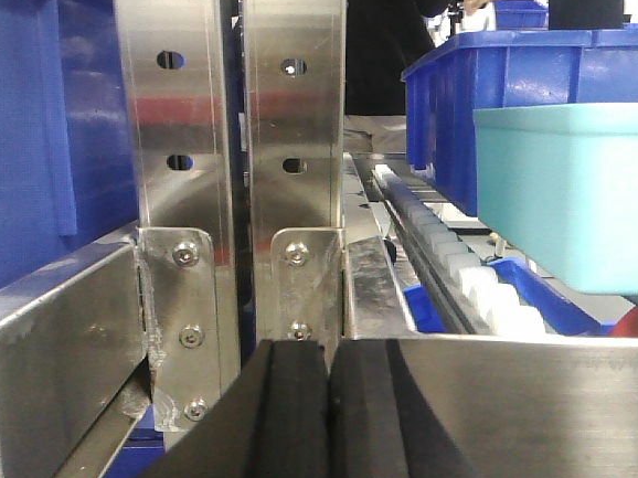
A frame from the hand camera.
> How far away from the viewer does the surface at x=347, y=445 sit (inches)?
about 3.1 inches
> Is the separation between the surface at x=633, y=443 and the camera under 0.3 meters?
yes
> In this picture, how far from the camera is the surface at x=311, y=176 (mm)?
about 268 millimeters
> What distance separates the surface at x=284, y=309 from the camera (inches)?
about 11.2 inches
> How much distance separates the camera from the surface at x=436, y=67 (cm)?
about 64.4 centimeters
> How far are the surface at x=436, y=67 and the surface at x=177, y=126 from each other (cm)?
about 46.3 centimeters
